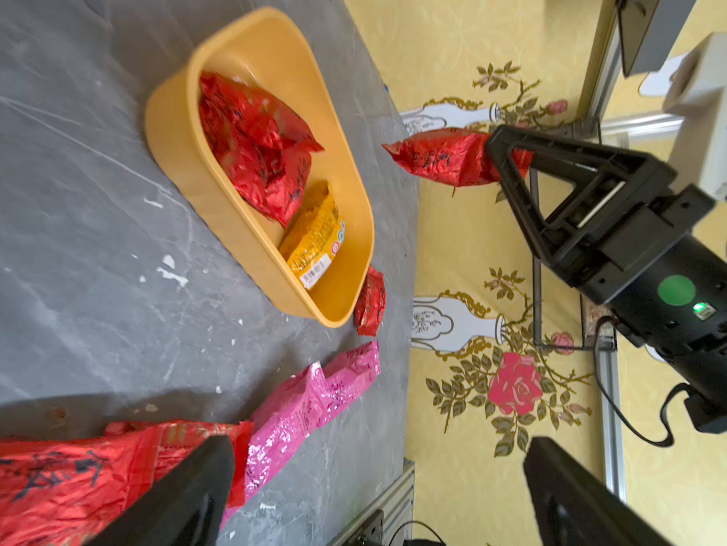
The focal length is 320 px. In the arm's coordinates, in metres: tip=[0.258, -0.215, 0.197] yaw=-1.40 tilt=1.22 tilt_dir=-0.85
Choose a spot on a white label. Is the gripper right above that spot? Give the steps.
White label: at (309, 274)
Spot straight below the gripper: (44, 382)
Offset right in the picture ≈ 0.201 m
Offset up in the picture ≈ 0.061 m
Picture right, in the arm's axes = (cos(yaw), sin(yaw)) = (cos(-1.40), sin(-1.40)) = (0.170, -0.985)
Picture up, in the arm's axes = (-sin(yaw), cos(yaw)) = (0.985, 0.170)
Move = offset right × picture right + offset up × picture up = 0.201 × (0.170, -0.985) + 0.061 × (0.985, 0.170) = (0.094, -0.188) m
New position = tip + move = (0.258, -0.215) + (0.094, -0.188) = (0.352, -0.403) m
Distance to move = √(0.094² + (-0.188)²) = 0.210 m
Lined up (within 0.02 m)? 0.210 ≥ 0.02, so no
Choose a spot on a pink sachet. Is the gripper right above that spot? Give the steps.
Pink sachet: at (312, 398)
Spot straight below the gripper: (44, 382)
Offset right in the picture ≈ 0.187 m
Offset up in the picture ≈ -0.057 m
Picture right, in the arm's axes = (cos(yaw), sin(yaw)) = (cos(-1.40), sin(-1.40)) = (0.170, -0.985)
Picture up, in the arm's axes = (-sin(yaw), cos(yaw)) = (0.985, 0.170)
Move = offset right × picture right + offset up × picture up = 0.187 × (0.170, -0.985) + (-0.057) × (0.985, 0.170) = (-0.024, -0.194) m
New position = tip + move = (0.258, -0.215) + (-0.024, -0.194) = (0.234, -0.409) m
Distance to move = √((-0.024)² + (-0.194)²) = 0.195 m
Lined up (within 0.02 m)? 0.195 ≥ 0.02, so no
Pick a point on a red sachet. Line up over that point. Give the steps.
Red sachet: at (443, 155)
Spot straight below the gripper: (44, 382)
Offset right in the picture ≈ 0.112 m
Offset up in the picture ≈ 0.125 m
Picture right, in the arm's axes = (cos(yaw), sin(yaw)) = (cos(-1.40), sin(-1.40)) = (0.170, -0.985)
Picture up, in the arm's axes = (-sin(yaw), cos(yaw)) = (0.985, 0.170)
Move = offset right × picture right + offset up × picture up = 0.112 × (0.170, -0.985) + 0.125 × (0.985, 0.170) = (0.142, -0.089) m
New position = tip + move = (0.258, -0.215) + (0.142, -0.089) = (0.400, -0.304) m
Distance to move = √(0.142² + (-0.089)²) = 0.168 m
Lined up before moving (within 0.02 m)? 0.168 ≥ 0.02, so no
